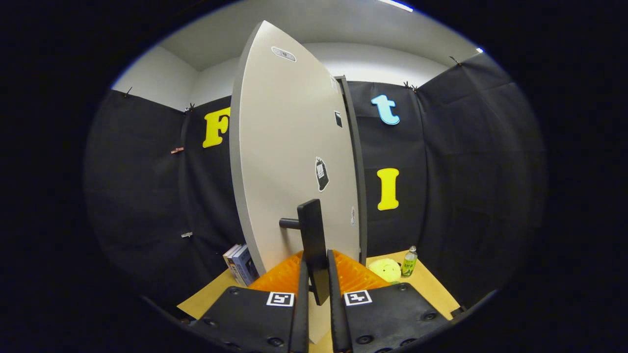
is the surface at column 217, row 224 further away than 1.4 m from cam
No.
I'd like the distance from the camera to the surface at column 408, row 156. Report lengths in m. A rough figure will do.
~0.94 m.
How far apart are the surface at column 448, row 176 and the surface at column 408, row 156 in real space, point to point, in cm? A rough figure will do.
~32 cm.
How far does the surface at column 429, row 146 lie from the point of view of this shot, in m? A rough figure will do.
~0.90 m.
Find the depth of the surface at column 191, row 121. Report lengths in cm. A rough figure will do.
~88 cm.
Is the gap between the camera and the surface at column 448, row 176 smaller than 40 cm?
No.
